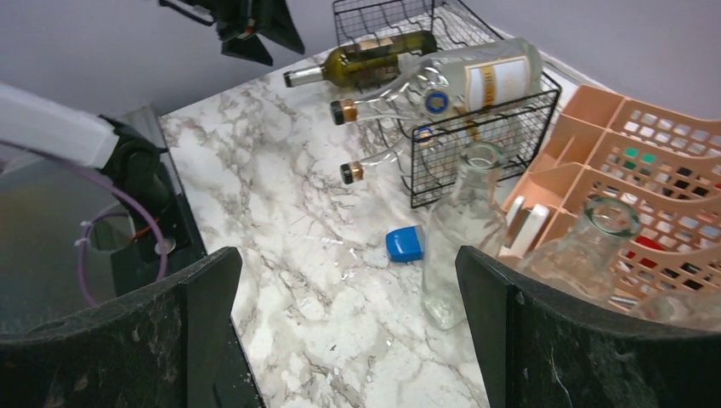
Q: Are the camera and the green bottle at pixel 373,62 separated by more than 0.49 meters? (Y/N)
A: Y.
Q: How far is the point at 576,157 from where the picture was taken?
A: I'd estimate 0.523 meters.
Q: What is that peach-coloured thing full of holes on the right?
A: It's a plastic basket with openings in its sides.
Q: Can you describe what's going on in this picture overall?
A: A black gripper reaches over a pale marbled surface where bottles lie in a black wire rack. Empty clear glass bottles stand nearby, next to a peach-coloured plastic basket and a small blue object. Part of another robot arm, with a purple cable, shows on the left.
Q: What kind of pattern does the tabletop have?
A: White marble with grey veins
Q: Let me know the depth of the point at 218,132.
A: Maybe 0.685 meters.
